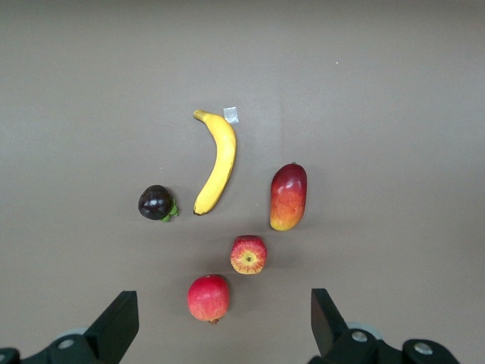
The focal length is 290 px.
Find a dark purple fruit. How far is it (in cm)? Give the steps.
Position in the image: (157, 205)
Opposite edges: (139, 203), (175, 203)
Size in pixels = 175 − 139 = 36 px
Actual size ≈ 6.2 cm
Depth = focal length × actual size / size in pixels = 290 × 6.2 / 36 = 49.9 cm
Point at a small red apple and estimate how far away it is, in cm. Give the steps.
Position in the image: (248, 254)
Opposite edges: (248, 235), (248, 274)
Size in pixels = 274 − 235 = 39 px
Actual size ≈ 6.5 cm
Depth = focal length × actual size / size in pixels = 290 × 6.5 / 39 = 48.3 cm
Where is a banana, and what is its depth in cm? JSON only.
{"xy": [221, 130], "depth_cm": 51.0}
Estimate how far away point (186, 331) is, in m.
0.58
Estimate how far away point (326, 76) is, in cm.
53.2
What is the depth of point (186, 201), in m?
0.56
